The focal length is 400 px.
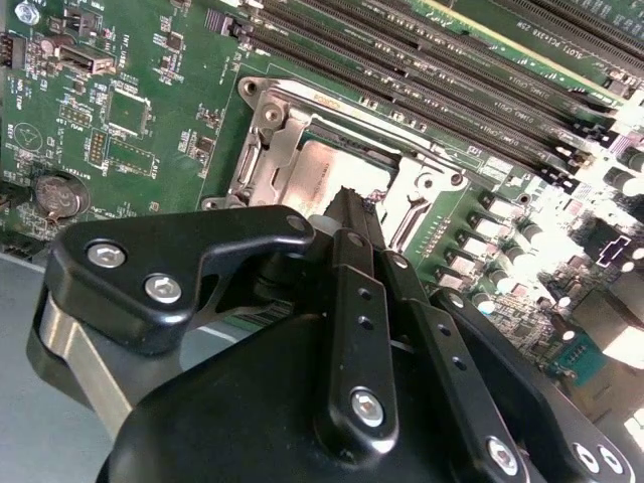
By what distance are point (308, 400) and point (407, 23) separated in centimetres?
13.2

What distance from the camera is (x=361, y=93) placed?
0.155m

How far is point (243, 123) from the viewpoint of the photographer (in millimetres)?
165

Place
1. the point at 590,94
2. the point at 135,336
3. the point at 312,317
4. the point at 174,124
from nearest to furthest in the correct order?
the point at 135,336 → the point at 312,317 → the point at 590,94 → the point at 174,124

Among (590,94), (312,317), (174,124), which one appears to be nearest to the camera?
(312,317)

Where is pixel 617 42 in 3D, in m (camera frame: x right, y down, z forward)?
(0.104, -0.069, 0.139)

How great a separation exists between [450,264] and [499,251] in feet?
0.083

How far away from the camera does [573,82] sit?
0.486ft

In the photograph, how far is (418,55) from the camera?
14.6 centimetres

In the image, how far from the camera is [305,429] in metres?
0.064

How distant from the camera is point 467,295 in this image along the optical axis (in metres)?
0.198

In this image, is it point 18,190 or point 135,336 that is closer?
point 135,336

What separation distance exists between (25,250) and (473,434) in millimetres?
215

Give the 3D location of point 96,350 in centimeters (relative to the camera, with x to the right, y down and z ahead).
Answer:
(-3.8, 1.9, 6.7)

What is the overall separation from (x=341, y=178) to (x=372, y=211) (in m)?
0.026

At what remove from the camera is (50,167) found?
0.179m

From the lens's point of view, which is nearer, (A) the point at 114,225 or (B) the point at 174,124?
(A) the point at 114,225

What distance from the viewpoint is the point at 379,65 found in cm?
14.9

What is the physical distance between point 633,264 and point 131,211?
228mm

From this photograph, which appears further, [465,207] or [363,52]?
[465,207]

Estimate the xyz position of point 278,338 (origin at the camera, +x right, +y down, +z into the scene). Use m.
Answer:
(-0.008, 0.020, 0.079)

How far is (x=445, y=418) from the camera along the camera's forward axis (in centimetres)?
7.4

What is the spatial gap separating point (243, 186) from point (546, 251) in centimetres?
14.3
